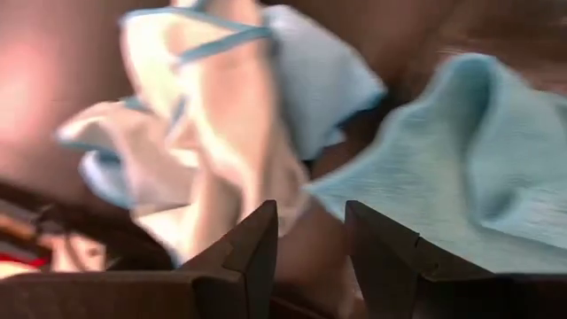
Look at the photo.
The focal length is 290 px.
Which way is the turquoise microfiber towel @ (459, 171) from the gripper, left or right?
=> Right
How much farther forward along the approach axis is the turquoise microfiber towel @ (459, 171) than the fingertips, in cm?
=> 3.9 cm
